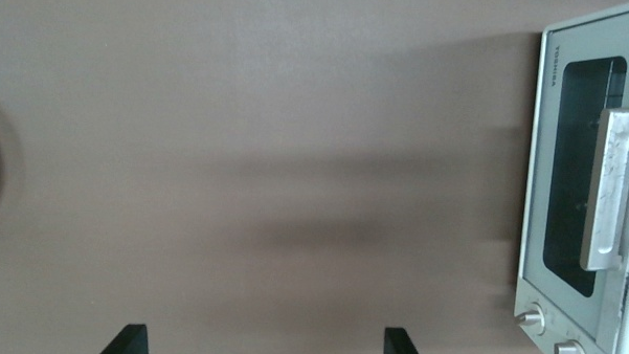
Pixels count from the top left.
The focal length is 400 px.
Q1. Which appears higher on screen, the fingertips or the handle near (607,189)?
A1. the handle near (607,189)

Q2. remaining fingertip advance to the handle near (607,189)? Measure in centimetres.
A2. 17.2 centimeters

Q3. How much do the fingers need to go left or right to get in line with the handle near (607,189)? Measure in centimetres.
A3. right 25.7 centimeters

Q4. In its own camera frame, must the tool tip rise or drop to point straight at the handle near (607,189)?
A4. up

